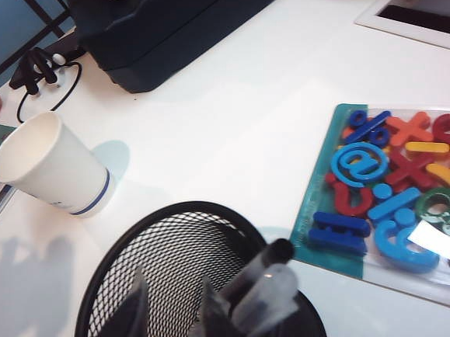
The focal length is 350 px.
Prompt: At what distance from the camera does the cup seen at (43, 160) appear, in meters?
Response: 0.272 meters

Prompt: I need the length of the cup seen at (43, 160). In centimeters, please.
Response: 10.1 centimeters

